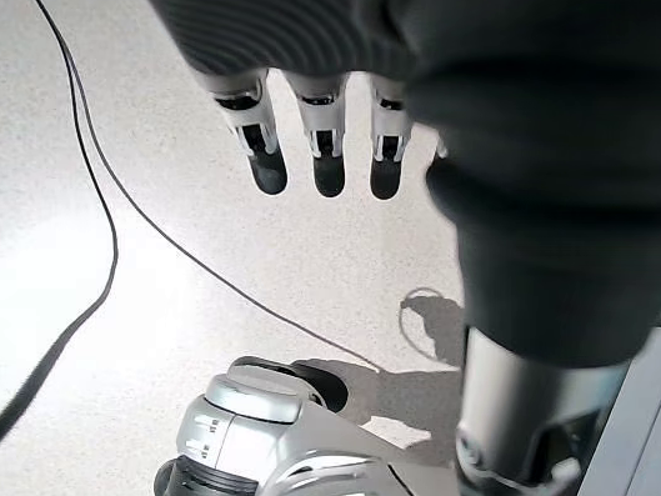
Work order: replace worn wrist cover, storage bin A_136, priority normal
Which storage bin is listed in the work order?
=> Bin A_136
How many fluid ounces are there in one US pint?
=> There are 16 US fluid ounces in one US pint.
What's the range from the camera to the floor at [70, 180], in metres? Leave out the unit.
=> 0.617
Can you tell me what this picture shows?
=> It looks down at a pale speckled floor, with black and silver robotic fingers at the top, silver and black robot parts below, and dark cables on the left.
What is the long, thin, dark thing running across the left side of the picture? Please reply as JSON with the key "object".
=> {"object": "cable"}
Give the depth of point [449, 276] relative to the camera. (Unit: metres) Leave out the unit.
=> 0.714
